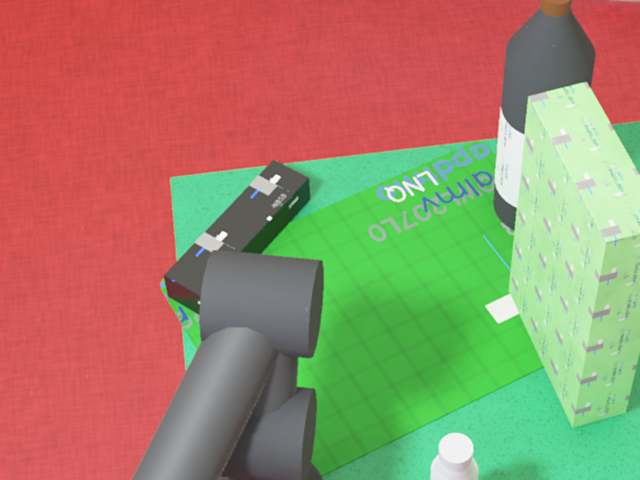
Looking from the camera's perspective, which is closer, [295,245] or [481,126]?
[295,245]

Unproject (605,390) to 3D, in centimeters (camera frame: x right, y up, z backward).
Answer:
(27.4, -14.4, -142.2)

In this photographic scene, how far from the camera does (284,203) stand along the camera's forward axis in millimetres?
1602

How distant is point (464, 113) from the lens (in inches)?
112.38

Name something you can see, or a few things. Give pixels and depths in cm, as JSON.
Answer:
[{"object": "box", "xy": [579, 252], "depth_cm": 130.2}]

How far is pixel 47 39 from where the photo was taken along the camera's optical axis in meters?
3.027

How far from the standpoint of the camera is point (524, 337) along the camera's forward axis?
60.21 inches

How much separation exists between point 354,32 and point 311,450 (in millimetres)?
1794

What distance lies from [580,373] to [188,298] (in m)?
0.419

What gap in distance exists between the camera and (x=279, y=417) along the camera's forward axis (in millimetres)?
1256

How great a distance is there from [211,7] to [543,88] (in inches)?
67.85

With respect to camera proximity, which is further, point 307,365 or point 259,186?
point 259,186

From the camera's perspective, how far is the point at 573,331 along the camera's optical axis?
1.378 meters

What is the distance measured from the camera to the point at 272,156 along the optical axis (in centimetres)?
280.6

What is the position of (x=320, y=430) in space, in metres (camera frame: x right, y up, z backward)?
(0.001, -0.189, -1.471)

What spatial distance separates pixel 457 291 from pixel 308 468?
33.8 centimetres

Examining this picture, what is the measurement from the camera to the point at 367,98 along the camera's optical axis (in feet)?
9.478

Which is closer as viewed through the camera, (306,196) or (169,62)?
(306,196)
